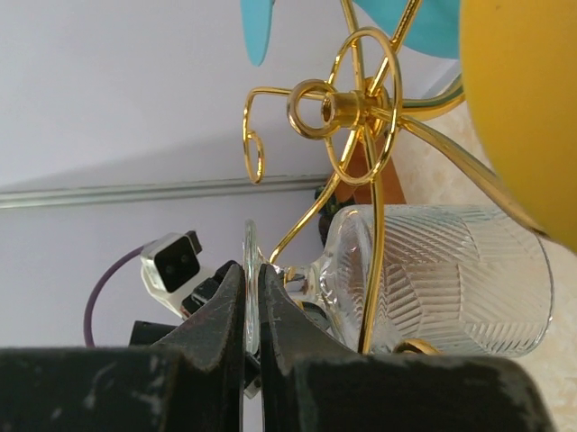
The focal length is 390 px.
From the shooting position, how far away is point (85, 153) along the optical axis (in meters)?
0.684

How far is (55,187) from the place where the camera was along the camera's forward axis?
79.5 cm

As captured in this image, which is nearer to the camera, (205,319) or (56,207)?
(205,319)

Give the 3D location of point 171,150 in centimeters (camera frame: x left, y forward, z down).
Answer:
(22.2, 72.6, -12.3)

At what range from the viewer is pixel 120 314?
79.2 cm

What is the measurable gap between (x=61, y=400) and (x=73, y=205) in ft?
3.012

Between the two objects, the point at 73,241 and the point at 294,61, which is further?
the point at 73,241

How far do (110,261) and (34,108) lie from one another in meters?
0.372

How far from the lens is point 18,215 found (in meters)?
0.794

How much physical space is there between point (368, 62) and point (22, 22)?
43.7 centimetres

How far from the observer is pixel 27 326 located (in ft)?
2.439

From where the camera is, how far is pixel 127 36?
0.447 meters

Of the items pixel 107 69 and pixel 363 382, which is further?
pixel 107 69

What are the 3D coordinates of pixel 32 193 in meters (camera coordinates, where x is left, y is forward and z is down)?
(0.548, 0.795, -0.047)

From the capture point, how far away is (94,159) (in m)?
0.713

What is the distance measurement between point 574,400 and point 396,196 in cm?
37.8

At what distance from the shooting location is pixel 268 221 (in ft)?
3.019
